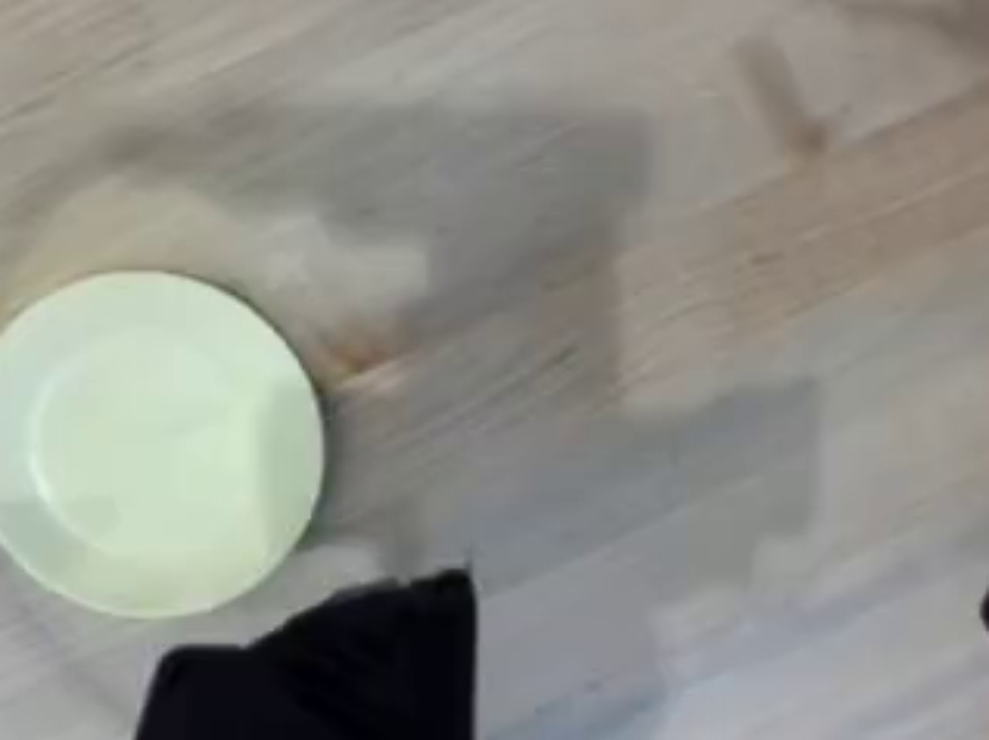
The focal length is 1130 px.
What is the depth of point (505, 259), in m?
0.382
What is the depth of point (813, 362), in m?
0.401
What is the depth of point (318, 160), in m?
0.370
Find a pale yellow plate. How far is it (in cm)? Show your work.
Pixel: (144, 408)
Endpoints: (144, 275), (144, 617)
Span in pixels = 617 - 275 = 342 px
Real span ≈ 11.5 cm
Distance = focal length * real span / span in pixels = 1130 * 11.5 / 342 = 38.0 cm
